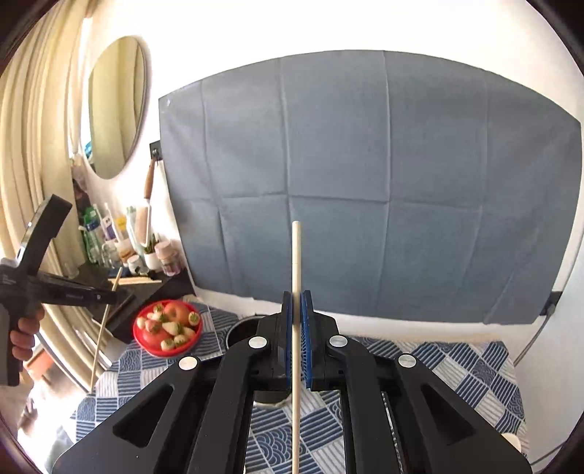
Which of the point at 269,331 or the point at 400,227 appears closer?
the point at 269,331

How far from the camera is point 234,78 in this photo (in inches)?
15.15

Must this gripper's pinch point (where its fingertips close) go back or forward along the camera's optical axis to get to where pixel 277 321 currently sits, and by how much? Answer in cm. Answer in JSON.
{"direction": "back", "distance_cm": 3.4}

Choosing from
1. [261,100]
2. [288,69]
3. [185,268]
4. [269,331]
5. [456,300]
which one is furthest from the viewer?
[185,268]

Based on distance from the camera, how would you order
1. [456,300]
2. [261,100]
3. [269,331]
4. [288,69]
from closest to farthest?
[269,331] < [288,69] < [261,100] < [456,300]

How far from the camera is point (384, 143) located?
1.171ft

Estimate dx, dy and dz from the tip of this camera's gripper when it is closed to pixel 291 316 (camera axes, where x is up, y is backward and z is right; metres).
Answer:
(0.003, 0.031, -0.001)

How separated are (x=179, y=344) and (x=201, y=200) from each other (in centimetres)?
36.2

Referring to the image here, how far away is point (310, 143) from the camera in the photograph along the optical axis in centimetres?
40.5

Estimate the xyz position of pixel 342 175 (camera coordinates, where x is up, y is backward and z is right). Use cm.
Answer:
(12.8, -41.0, 9.8)

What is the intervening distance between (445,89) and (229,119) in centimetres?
45.0

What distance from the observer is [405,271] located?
44.4 cm

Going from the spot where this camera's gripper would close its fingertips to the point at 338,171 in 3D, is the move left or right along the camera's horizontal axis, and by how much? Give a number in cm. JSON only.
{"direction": "right", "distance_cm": 9.0}

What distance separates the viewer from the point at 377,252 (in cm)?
44.9

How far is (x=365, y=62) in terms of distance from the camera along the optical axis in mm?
297

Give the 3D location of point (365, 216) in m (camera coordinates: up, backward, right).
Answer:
(0.051, -0.427, 0.147)

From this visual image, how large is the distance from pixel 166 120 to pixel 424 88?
24.43 inches

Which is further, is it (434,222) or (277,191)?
(277,191)

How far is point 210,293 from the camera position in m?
0.703

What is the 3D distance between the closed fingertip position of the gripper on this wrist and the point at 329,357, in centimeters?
5.7

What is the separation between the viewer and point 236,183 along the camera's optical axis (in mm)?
494

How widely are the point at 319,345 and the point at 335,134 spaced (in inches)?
15.49

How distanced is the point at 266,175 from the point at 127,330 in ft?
1.815

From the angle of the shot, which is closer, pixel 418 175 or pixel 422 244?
pixel 418 175

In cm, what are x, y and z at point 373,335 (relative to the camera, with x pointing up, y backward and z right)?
(-23.2, -49.8, 20.6)

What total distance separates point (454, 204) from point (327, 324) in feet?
1.353

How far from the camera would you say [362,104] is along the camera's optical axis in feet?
1.107
